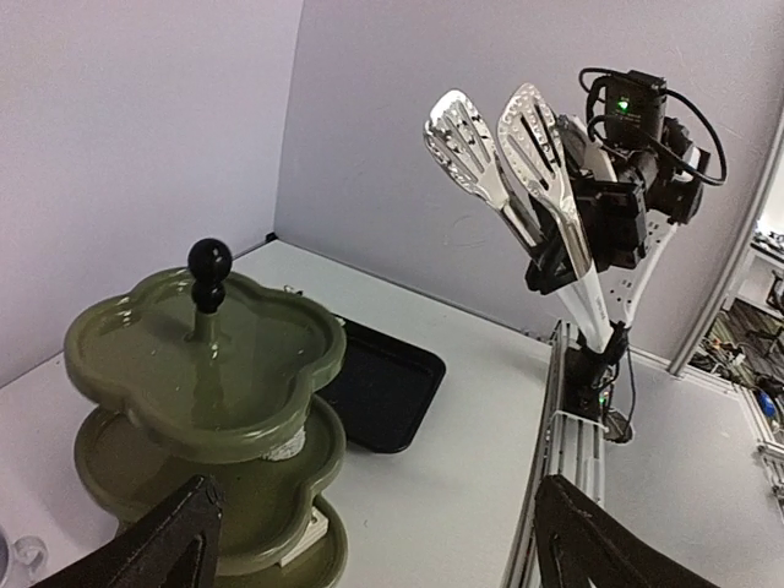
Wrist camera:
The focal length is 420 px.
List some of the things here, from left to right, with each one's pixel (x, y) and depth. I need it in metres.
green tiered tray: [203, 368]; 0.256 m
black tray: [385, 387]; 0.634 m

